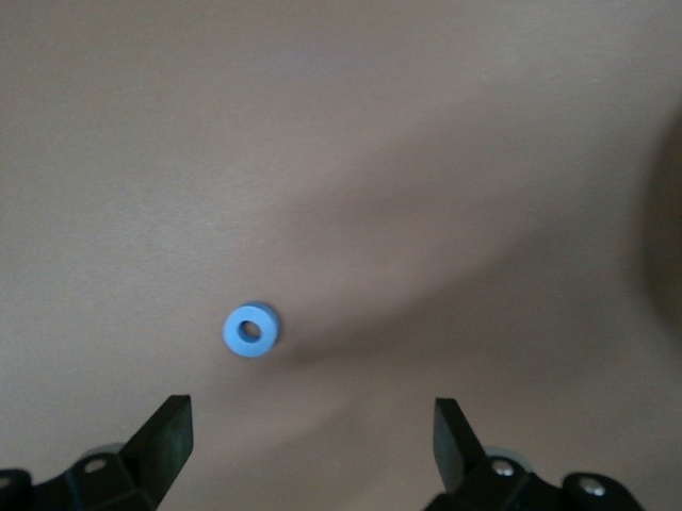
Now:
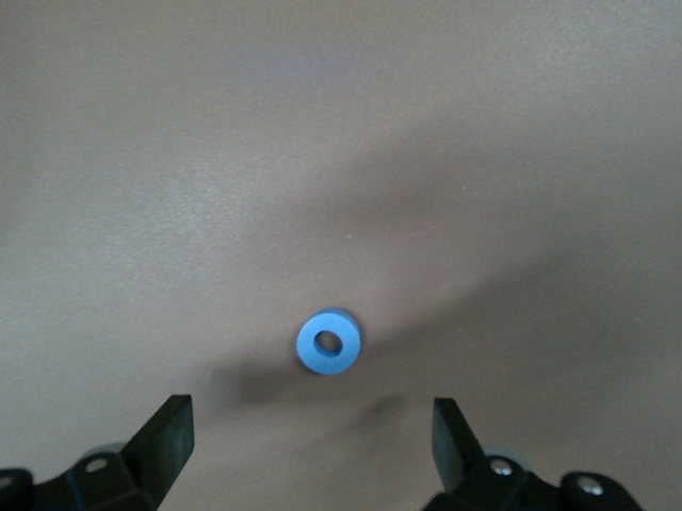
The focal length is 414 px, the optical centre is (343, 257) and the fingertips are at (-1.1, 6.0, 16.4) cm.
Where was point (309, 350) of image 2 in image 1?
[235, 338]
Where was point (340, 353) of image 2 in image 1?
[260, 340]
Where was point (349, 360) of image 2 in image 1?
[268, 345]
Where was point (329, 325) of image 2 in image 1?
[250, 315]
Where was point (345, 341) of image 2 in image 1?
[263, 329]
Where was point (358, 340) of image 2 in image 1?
[273, 327]
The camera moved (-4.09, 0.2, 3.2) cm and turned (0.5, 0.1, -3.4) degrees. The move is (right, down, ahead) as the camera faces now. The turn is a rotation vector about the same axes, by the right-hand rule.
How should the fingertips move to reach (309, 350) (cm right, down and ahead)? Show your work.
Match in image 1: (235, 338)
Lens distortion: small
Without the rotation = (235, 338) rotated by (-0.5, -0.1, 3.4) degrees = (229, 335)
Parallax in x = 229 - 309 = -80 px
Pixels from centre = 229 - 343 = -114 px
Depth = (focal length · move right - pixels from centre · move ahead) / parallax = (414 · (-4.09) - (-114) · 3.2) / (-80) = (-1693.26 - (-364.8)) / (-80) = -1328.46 / (-80) = 16.6 cm
Right of the camera = (x - centre x) · depth / focal length = (309 - 343) · 16.6 / 414 = -1.4 cm
Down from the camera = (y - centre y) · depth / focal length = (350 - 257) · 16.6 / 414 = 3.7 cm
From the fingertips = (right, down, depth) - fingertips = (-1.4, 3.7, 16.6) - (-1.1, 6.0, 16.4) = (-0.3, -2.3, 0.2) cm
Between the fingers? no
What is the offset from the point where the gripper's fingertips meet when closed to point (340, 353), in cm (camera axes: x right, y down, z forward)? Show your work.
Match in image 1: (260, 340)
Lens distortion: small
Without the rotation = (260, 340) rotated by (-0.5, -0.1, 3.4) degrees = (254, 339)
Parallax in x = 254 - 340 = -86 px
Pixels from centre = 254 - 343 = -89 px
Depth = (focal length · move right - pixels from centre · move ahead) / parallax = (414 · (-4.09) - (-89) · 3.2) / (-86) = (-1693.26 - (-284.8)) / (-86) = -1408.46 / (-86) = 16.4 cm
Right of the camera = (x - centre x) · depth / focal length = (340 - 343) · 16.4 / 414 = -0.1 cm
Down from the camera = (y - centre y) · depth / focal length = (353 - 257) · 16.4 / 414 = 3.8 cm
From the fingertips = (right, down, depth) - fingertips = (-0.1, 3.8, 16.4) - (-1.1, 6.0, 16.4) = (1.0, -2.2, 0.0) cm
Between the fingers? no
